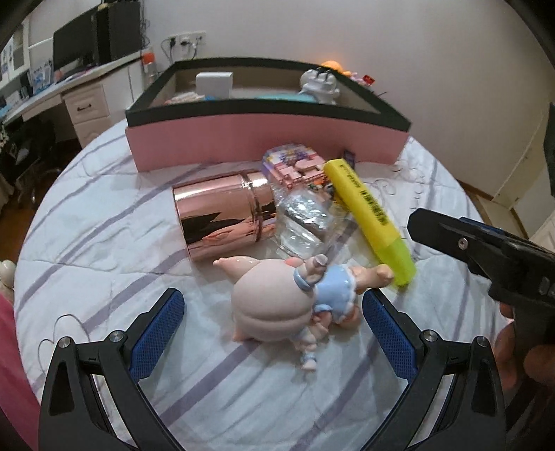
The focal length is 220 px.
### At what distance from the camera does the spot at pixel (450, 245) appear? (in mm) Just the number.
81

### Give the 3D distance separating the spot at pixel (353, 161) and the doll at pixel (287, 299). (in mm) Just the number.
151

### How far off is the spot at pixel (353, 360) from the spot at pixel (253, 100)? (in mm) Just the number.
189

### For this image, determine the depth of the doll at pixel (287, 299). (in mm) Just the number.
87

### What depth does the camera see the spot at pixel (253, 100) at? (in mm) Just the number.
147

### Distance of the spot at pixel (164, 203) from camera < 270 millimetres? (yes/no)
Yes.

### Please determine whether the spot at pixel (353, 360) is closer to the camera than the spot at pixel (353, 161). (yes/no)
Yes.

